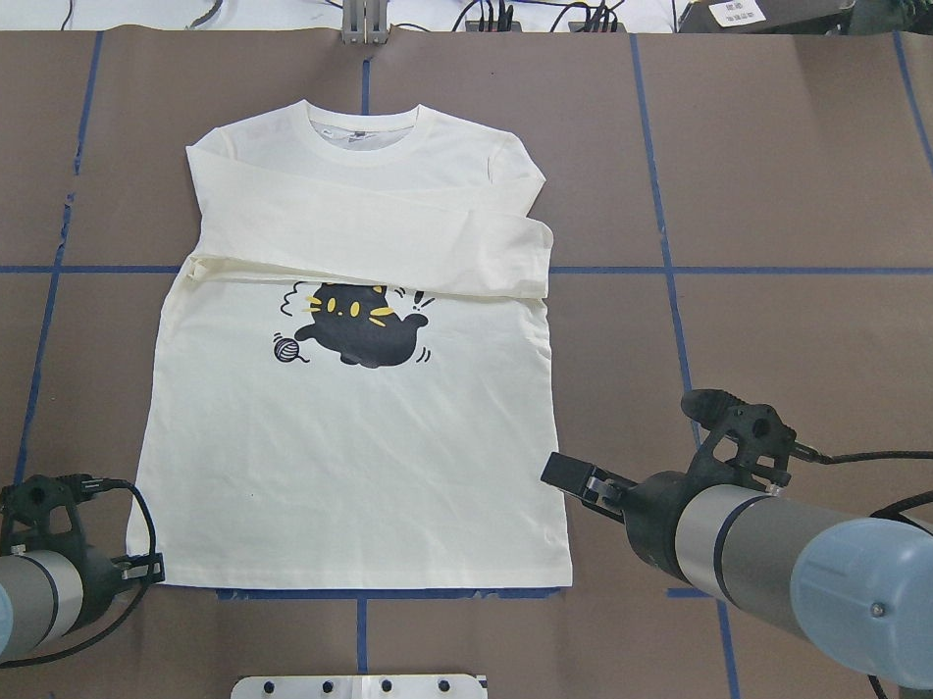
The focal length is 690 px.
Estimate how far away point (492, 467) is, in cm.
80.7
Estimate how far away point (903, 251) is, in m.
0.915
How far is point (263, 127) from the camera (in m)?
0.972
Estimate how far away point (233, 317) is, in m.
0.870
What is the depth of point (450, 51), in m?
1.027
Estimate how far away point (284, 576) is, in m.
0.759
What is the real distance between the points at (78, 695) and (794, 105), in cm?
119.6
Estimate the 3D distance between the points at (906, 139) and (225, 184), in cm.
96.3
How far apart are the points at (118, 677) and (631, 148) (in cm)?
93.0
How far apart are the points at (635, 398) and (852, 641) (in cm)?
52.0
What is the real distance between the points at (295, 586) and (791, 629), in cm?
51.0
